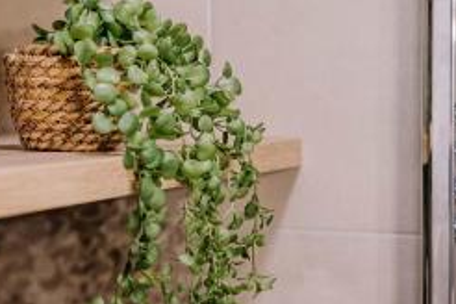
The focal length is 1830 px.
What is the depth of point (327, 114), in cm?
230.5
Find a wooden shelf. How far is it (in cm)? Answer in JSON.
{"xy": [39, 182], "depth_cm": 175.1}
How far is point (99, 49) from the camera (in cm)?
191.8
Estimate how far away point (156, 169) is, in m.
1.87
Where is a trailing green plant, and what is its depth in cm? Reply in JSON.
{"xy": [186, 152], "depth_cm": 192.4}
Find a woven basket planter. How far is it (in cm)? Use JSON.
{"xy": [50, 102], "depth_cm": 194.9}
